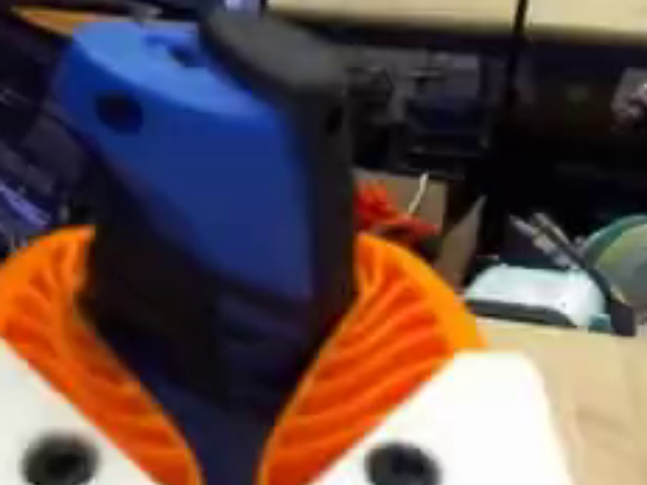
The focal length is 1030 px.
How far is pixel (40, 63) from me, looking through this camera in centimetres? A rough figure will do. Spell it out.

one hundred two centimetres

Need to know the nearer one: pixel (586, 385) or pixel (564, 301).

pixel (586, 385)

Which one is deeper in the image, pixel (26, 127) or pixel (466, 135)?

pixel (466, 135)

